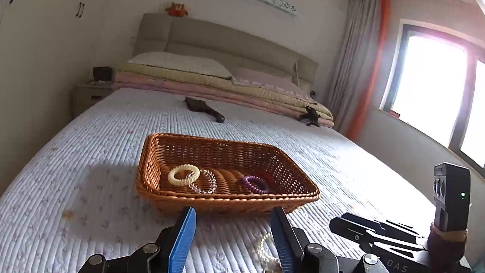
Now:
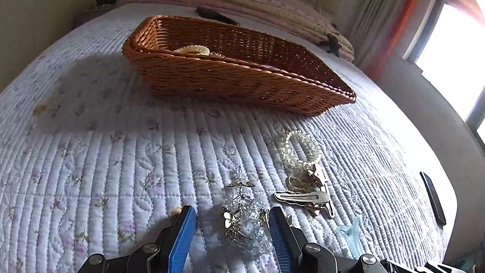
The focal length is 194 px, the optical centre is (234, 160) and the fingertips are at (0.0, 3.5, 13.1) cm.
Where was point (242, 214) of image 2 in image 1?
out of view
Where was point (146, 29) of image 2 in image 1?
[149, 155]
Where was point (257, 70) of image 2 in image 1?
[236, 200]
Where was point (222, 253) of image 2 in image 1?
out of view
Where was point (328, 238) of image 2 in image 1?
out of view
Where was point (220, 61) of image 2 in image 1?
[210, 199]
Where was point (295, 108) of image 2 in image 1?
[269, 212]
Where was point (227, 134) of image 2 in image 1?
[218, 244]
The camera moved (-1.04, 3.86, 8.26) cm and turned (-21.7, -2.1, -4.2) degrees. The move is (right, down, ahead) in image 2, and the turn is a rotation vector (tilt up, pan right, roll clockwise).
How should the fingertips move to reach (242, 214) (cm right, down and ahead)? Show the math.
In image 1: out of view, so can't triangulate
Depth ≈ 13.4 cm
Right of the camera = (x − centre x) × depth ÷ focal length = (242 − 234) × 13.4 ÷ 194 = 0.6 cm
Down from the camera = (y − centre y) × depth ÷ focal length = (214 − 160) × 13.4 ÷ 194 = 3.7 cm
From the fingertips = (right, down, depth) − fingertips = (0.6, 3.7, 13.4) − (0.0, 3.5, 13.1) = (0.6, 0.2, 0.3) cm
Would the fingertips close on that exact spot? yes
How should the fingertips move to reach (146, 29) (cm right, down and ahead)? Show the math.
In image 1: (149, 155)
Lens distortion: too large to triangulate
Depth ≈ 17.2 cm
Right of the camera ≈ -10.3 cm
Down from the camera ≈ -15.4 cm
From the fingertips = (right, down, depth) − fingertips = (-10.3, -15.4, 17.2) − (0.0, 3.5, 13.1) = (-10.3, -18.9, 4.1) cm
Would the fingertips close on that exact spot? no
